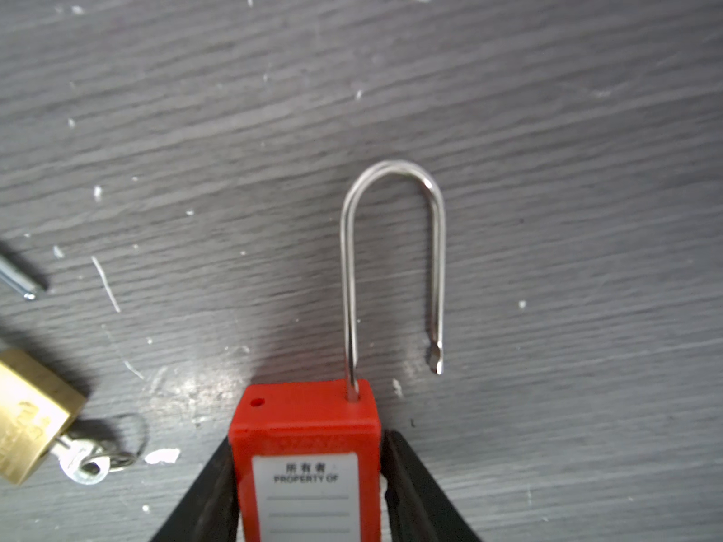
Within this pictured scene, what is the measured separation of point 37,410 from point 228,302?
6.3 cm

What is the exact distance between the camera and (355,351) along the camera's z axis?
3.53 inches

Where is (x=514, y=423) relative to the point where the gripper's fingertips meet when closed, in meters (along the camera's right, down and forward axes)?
(0.064, -0.006, 0.012)

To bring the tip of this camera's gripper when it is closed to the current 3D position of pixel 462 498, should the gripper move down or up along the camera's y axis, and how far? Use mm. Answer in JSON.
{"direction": "down", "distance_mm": 21}

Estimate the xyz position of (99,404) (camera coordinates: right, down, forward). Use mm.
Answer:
(-85, 41, 86)

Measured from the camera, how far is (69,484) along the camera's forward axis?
0.297ft

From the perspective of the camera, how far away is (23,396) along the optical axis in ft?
0.240

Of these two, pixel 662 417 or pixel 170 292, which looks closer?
pixel 170 292

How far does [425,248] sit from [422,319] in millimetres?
20

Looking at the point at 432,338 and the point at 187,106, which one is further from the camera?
the point at 432,338

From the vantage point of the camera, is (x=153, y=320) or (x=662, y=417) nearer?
(x=153, y=320)

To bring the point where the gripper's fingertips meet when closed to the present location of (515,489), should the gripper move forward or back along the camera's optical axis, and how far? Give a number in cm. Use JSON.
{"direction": "forward", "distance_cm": 1.8}

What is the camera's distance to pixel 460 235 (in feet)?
0.295

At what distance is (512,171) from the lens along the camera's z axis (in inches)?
3.47

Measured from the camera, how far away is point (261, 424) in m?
0.074

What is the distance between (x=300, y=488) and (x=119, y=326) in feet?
0.225

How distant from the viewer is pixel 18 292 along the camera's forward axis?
0.075 m

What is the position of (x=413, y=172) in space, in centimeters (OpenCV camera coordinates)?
(1.3, -2.4, 8.4)

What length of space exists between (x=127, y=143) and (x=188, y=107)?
1.9 centimetres

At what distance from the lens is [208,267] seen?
82 millimetres

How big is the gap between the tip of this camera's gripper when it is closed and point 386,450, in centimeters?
2.3

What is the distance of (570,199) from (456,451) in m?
0.078

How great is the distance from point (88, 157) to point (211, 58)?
0.042 metres

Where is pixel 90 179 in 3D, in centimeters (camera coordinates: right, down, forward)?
(-7.5, -2.4, 7.3)

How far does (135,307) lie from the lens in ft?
0.268
